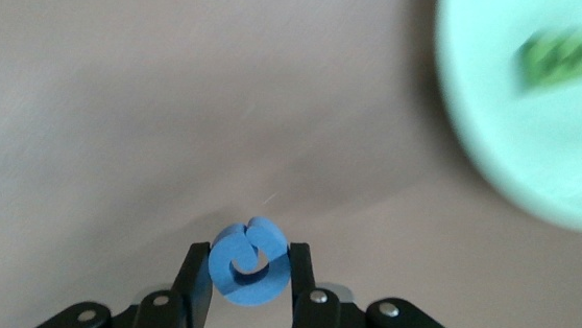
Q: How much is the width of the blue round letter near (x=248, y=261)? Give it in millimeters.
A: 30 mm
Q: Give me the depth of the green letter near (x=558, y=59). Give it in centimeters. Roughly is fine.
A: 19 cm
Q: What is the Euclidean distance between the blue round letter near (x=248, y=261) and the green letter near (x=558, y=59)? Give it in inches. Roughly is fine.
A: 7 in
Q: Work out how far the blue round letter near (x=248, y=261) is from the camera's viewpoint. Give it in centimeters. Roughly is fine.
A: 15 cm
